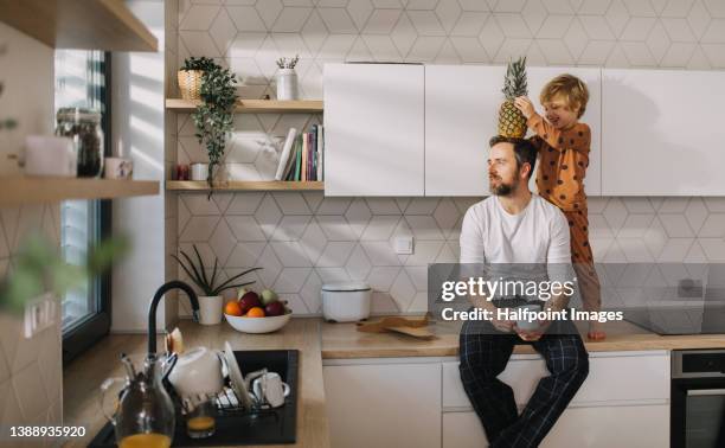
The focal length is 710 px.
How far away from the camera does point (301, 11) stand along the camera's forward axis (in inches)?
131

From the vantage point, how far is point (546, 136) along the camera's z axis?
2.97m

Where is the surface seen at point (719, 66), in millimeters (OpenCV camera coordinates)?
(1780, -782, 3551)

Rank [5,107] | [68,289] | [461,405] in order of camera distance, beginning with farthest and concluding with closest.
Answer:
[461,405]
[5,107]
[68,289]

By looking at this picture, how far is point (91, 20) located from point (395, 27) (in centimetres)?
222

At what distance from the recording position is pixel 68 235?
2.56 m

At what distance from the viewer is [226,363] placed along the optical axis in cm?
190

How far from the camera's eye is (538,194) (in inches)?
121

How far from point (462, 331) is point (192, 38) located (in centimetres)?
181

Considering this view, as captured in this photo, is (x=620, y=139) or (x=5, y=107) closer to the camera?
(x=5, y=107)

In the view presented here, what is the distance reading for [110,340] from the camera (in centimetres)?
293

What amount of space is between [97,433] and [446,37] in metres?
2.41

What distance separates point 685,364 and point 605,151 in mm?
949

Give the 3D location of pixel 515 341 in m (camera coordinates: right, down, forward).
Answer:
(0.61, 0.47, 2.85)

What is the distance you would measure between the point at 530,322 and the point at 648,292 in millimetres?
1061

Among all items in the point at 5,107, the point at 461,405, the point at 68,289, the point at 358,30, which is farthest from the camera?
the point at 358,30

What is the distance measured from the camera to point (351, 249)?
341cm

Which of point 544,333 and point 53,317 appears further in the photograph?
point 544,333

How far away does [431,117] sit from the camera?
304cm

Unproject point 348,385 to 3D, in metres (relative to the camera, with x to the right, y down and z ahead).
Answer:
(-0.05, 0.63, 2.78)

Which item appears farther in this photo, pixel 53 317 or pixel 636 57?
pixel 636 57

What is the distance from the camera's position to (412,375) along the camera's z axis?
9.20ft

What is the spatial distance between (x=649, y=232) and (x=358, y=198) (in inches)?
57.6
